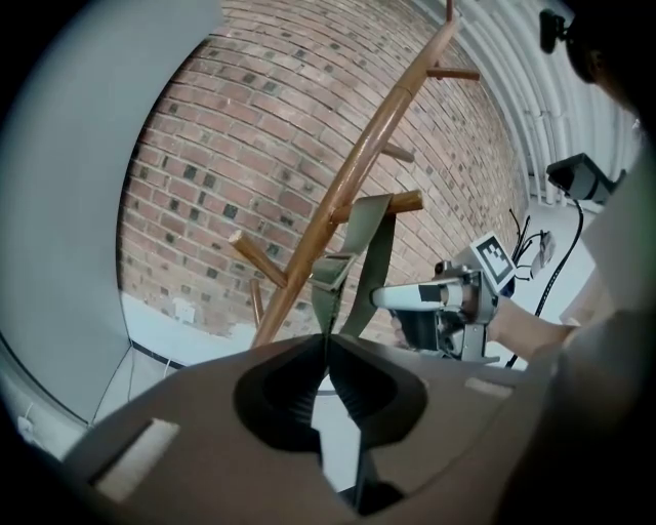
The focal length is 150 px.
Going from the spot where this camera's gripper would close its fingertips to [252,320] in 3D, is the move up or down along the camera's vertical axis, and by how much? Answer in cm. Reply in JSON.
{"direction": "down", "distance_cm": 19.8}

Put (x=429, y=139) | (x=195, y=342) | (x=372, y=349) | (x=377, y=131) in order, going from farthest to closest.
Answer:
(x=195, y=342), (x=429, y=139), (x=377, y=131), (x=372, y=349)

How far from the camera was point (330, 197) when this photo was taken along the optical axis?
6.56 inches

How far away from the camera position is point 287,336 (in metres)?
0.682

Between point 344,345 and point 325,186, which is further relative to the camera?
point 325,186

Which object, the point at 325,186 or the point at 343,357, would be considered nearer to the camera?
the point at 343,357

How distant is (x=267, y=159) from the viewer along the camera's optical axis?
39.7 cm

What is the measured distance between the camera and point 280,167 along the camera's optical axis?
0.416 meters

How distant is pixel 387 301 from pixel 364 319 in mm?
46

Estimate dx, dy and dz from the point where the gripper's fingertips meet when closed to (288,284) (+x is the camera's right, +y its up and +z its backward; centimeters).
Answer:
(-5.5, 2.4, -8.1)

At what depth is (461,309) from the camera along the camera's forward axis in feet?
0.471

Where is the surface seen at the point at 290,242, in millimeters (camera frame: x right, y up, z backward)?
(-120, 64, -514)

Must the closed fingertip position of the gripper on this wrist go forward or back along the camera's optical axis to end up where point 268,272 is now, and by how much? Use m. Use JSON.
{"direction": "forward", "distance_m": 0.052}

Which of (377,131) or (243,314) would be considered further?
(243,314)

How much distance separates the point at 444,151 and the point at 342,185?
0.732m

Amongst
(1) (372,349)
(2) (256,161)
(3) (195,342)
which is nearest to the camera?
(1) (372,349)

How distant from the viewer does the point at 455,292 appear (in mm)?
143

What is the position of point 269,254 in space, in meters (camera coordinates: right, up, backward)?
(-0.195, 0.022, -0.511)

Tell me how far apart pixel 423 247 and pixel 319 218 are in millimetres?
687

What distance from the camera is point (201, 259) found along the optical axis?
1.494 ft

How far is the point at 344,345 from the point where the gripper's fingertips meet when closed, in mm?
23

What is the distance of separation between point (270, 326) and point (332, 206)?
183 millimetres

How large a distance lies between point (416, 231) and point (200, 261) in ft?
2.853

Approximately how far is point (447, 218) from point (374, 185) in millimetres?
458

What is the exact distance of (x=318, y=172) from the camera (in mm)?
448

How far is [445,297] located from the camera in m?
0.144

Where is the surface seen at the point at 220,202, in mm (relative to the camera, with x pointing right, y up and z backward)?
(-325, 183, -409)
